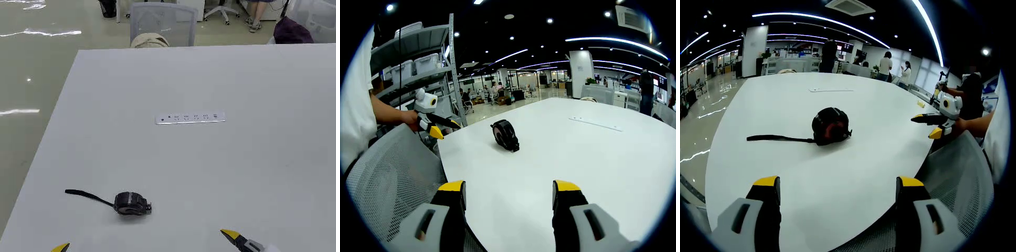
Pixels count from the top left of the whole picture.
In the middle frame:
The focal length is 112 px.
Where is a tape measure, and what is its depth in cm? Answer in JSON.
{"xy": [505, 134], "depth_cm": 33.3}
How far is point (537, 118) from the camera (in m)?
0.584
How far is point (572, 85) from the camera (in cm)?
443.0
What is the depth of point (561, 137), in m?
0.371
